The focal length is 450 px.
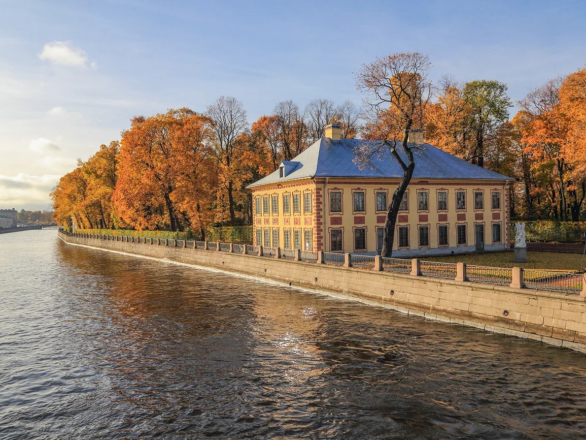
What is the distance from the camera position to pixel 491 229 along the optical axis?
44.3m

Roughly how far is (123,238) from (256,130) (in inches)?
1094

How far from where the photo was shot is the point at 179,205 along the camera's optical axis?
55410 mm

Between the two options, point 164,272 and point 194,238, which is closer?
point 164,272

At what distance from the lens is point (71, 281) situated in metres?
38.7

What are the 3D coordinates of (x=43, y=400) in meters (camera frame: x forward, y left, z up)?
(13.82, 7.79, -5.64)

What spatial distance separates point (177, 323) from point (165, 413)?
10132mm

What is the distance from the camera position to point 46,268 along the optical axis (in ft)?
162

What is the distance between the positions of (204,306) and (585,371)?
750 inches

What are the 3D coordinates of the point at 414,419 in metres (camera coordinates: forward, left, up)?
(12.09, -3.28, -5.38)

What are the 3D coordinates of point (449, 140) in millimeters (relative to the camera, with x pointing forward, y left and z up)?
(55088, -19249, 9764)

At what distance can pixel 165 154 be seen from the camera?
5936 cm

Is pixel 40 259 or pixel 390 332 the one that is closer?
pixel 390 332

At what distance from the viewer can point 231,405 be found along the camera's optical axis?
43.2 feet

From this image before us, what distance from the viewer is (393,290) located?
80.9 ft

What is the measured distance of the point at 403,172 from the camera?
39.9 meters

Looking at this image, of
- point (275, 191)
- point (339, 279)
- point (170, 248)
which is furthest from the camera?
point (170, 248)

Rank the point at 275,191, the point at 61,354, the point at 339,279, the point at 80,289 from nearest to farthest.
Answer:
the point at 61,354 < the point at 339,279 < the point at 80,289 < the point at 275,191

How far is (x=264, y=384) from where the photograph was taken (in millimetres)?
14605

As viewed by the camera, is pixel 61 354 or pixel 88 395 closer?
pixel 88 395

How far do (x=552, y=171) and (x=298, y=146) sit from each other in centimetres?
3492

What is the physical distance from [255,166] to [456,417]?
57.9 metres

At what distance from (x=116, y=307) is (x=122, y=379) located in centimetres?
1291
